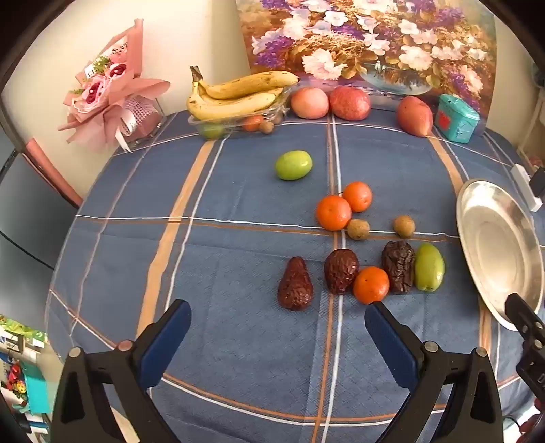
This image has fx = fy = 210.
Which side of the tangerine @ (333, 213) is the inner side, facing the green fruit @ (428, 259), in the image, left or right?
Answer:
Right.
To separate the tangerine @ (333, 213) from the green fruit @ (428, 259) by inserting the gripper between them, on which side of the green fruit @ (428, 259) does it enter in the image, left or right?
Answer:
Left.
